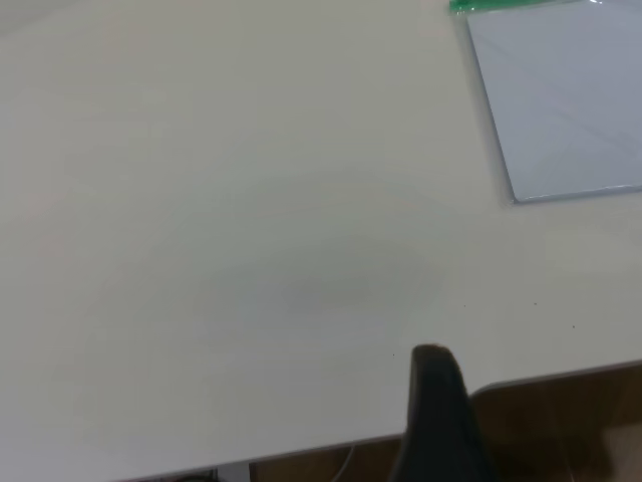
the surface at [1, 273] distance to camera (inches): 20
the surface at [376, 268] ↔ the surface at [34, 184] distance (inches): 12
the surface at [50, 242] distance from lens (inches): 21
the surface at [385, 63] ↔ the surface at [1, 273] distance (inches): 15
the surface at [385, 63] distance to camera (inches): 23
